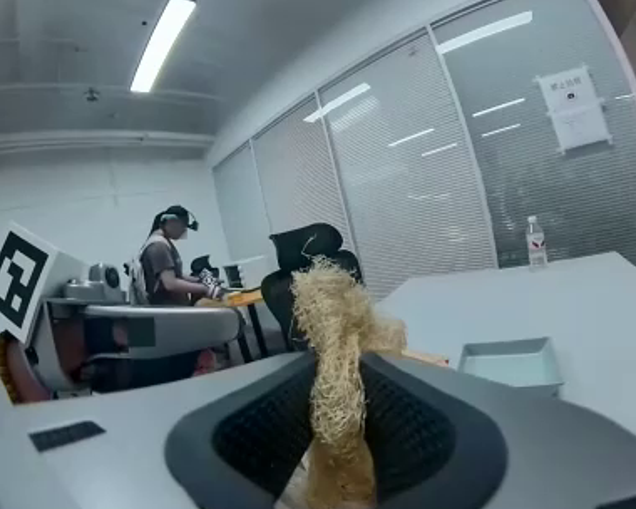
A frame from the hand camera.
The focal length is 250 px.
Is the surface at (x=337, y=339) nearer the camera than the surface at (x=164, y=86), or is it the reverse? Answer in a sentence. Weighing the surface at (x=337, y=339) against the surface at (x=164, y=86) for camera distance, the nearer is the surface at (x=337, y=339).
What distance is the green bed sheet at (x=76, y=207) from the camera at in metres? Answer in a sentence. No green bed sheet in view, so I can't say.
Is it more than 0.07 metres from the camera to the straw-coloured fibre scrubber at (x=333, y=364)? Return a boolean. True
